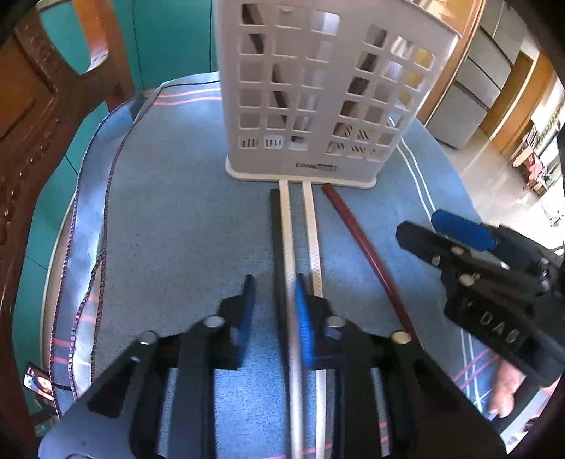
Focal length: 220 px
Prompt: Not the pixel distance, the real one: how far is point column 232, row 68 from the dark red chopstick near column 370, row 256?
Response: 145 millimeters

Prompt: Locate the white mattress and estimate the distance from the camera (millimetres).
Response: not in the image

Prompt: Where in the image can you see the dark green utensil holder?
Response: no dark green utensil holder in view

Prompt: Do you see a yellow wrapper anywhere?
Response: nope

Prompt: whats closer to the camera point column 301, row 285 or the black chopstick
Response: point column 301, row 285

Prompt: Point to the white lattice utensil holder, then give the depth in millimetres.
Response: column 318, row 99, 108 millimeters

